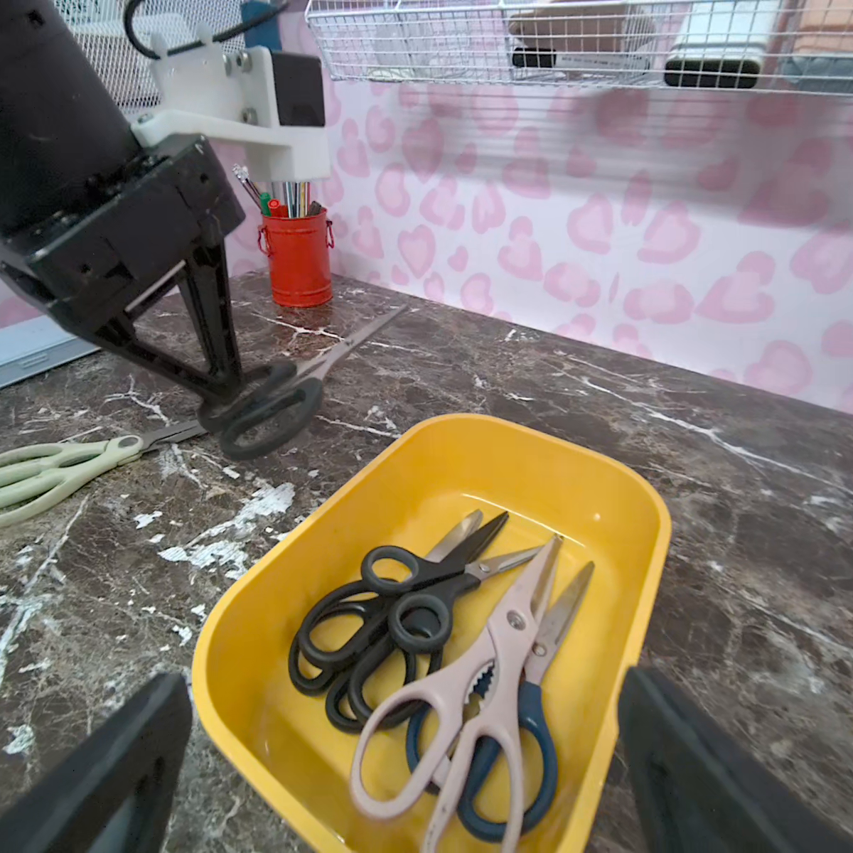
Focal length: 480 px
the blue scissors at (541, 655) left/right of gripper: Right
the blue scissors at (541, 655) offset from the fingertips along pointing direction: 0.115 metres
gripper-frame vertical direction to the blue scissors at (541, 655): Down
